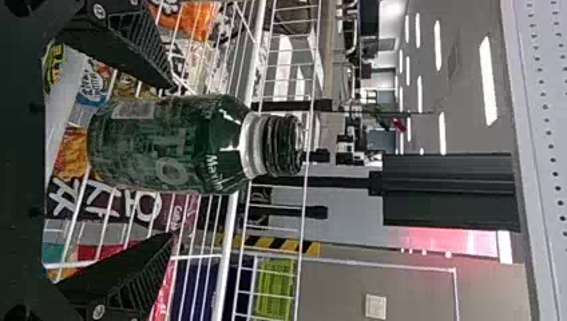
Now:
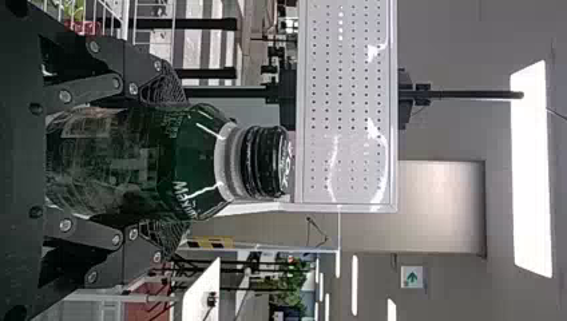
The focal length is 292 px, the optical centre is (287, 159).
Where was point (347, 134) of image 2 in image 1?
out of view
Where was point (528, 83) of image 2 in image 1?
out of view
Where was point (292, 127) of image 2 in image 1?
[399, 223]
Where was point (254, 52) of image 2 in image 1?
[332, 123]
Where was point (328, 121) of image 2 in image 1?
out of view
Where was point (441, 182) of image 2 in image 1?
out of view
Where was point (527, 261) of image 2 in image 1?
out of view
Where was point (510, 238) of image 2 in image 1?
out of view
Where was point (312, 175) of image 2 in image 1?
out of view
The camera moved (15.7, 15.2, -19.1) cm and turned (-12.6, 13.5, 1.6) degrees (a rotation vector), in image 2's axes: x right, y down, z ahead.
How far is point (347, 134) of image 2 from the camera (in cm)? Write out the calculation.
Match in image 1: out of view, so can't triangulate
Depth by eye ≈ 54.5 cm
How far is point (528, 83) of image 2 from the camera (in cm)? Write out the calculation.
Match in image 1: out of view, so can't triangulate
Depth by eye ≈ 147.6 cm
